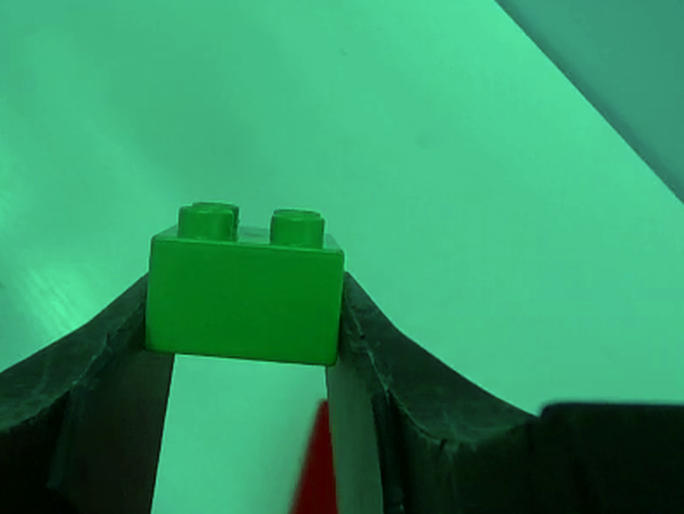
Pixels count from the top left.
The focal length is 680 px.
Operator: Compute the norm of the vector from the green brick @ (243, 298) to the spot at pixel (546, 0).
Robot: approx 496 mm
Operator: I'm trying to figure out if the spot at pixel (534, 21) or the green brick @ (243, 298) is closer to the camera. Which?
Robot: The green brick @ (243, 298) is in front.
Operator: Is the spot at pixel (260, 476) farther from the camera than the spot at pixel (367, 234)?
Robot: No
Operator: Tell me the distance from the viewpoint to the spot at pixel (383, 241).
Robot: Maybe 430 mm.
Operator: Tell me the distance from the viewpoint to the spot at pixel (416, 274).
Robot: Roughly 431 mm.
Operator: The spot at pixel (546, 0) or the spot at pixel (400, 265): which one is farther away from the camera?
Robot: That would be the spot at pixel (546, 0).
